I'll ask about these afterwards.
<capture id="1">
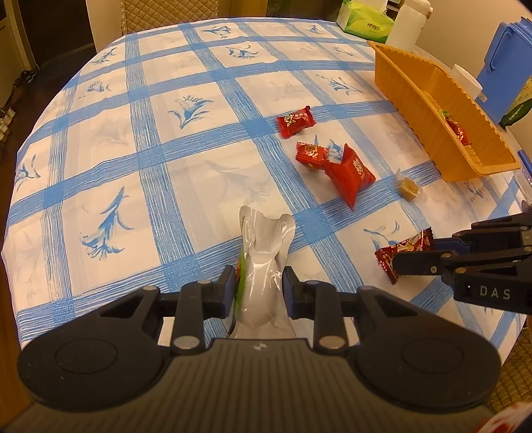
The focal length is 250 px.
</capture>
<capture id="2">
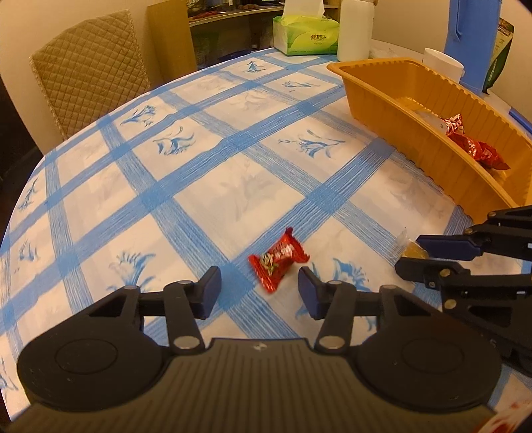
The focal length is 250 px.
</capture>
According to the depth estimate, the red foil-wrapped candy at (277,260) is 16.1 cm from the camera.
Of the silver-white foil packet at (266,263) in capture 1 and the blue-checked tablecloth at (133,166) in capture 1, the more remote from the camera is the blue-checked tablecloth.
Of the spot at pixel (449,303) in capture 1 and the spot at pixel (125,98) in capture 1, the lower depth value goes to the spot at pixel (449,303) in capture 1.
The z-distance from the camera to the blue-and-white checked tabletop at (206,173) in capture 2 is 24.0 cm.
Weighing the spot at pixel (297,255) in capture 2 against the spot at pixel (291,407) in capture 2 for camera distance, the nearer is the spot at pixel (291,407) in capture 2.
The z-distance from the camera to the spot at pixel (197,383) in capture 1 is 4.5 cm.
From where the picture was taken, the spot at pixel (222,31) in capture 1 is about 38.0 cm away.
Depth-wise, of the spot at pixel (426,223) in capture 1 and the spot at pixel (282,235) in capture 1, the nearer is the spot at pixel (282,235) in capture 1.
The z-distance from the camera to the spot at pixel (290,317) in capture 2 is 15.4 cm.
